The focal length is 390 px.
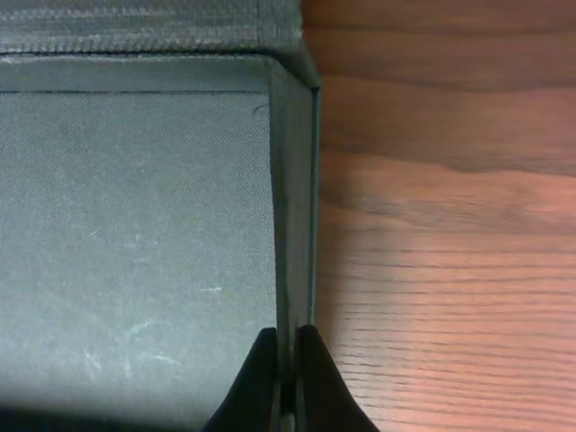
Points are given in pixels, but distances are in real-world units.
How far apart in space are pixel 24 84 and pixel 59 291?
0.083m

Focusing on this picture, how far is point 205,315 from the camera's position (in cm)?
15.6

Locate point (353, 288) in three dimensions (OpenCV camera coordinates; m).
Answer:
(0.025, 0.028, 0.148)

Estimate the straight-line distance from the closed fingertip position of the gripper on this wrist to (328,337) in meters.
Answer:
0.064

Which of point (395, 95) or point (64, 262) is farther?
point (64, 262)

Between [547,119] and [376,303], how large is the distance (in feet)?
0.277

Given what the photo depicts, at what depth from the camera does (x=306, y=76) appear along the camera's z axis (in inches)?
5.00

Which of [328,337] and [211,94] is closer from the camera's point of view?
[211,94]

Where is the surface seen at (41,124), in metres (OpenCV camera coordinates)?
(-0.093, -0.035, 0.144)

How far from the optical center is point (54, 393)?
0.584 ft

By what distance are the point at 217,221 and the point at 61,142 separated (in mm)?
67

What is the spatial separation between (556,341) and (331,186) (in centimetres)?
10.0

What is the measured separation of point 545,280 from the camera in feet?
0.451

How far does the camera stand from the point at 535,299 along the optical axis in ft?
0.458

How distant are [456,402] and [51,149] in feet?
0.610

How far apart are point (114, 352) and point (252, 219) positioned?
8.8 cm

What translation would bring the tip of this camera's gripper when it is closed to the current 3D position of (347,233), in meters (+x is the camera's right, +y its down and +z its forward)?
(0.023, -0.028, 0.048)

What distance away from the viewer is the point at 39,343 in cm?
17.2

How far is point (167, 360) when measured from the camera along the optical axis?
164mm

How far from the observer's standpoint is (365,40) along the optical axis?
0.127 m

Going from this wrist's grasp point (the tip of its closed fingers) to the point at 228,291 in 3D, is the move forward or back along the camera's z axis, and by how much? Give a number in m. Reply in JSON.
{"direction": "forward", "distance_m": 0.057}

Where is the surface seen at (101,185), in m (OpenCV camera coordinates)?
(-0.071, -0.012, 0.148)

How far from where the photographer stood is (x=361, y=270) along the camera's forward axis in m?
0.146

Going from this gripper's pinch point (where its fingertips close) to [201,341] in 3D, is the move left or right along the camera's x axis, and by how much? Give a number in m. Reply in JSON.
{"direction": "left", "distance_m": 0.034}

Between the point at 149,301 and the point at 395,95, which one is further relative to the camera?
the point at 149,301
